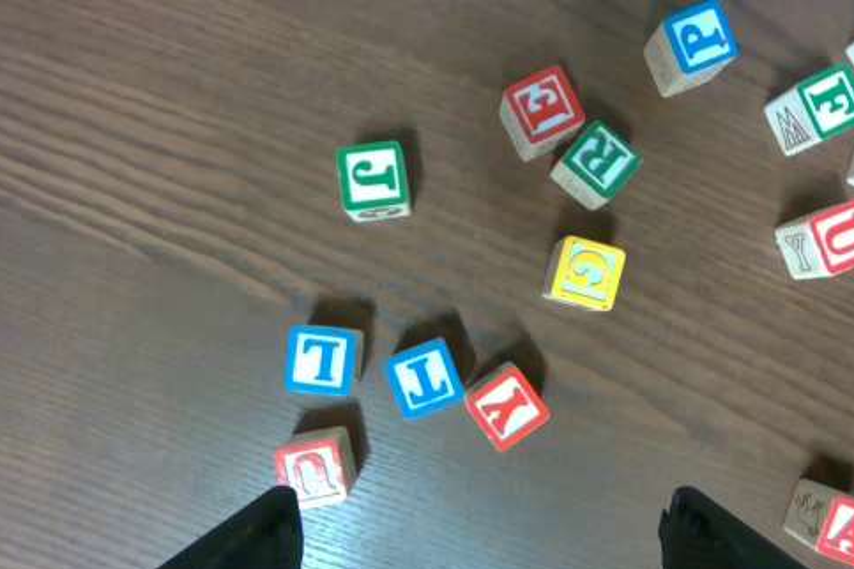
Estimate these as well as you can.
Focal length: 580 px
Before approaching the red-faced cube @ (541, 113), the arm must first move 30 millimeters to the right and 40 millimeters up.
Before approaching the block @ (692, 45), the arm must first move 102 millimeters to the right and 69 millimeters up.
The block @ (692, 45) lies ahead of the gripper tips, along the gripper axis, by 232 millimeters.
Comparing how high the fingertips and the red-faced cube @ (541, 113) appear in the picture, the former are lower.
